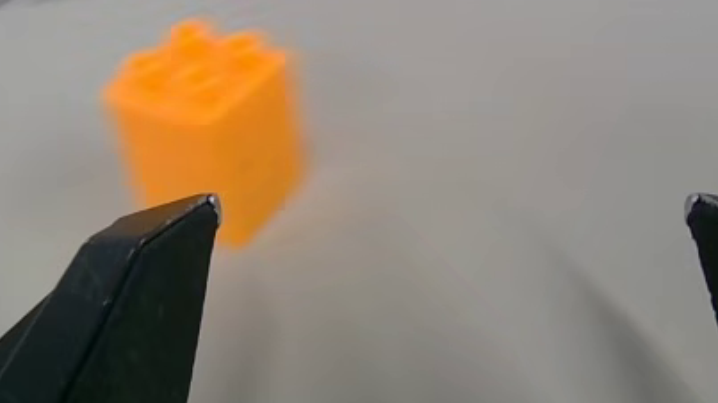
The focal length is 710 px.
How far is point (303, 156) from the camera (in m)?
0.204
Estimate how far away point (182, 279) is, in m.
0.086
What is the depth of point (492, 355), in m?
0.148
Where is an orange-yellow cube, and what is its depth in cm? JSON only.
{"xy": [207, 118], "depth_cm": 15.4}
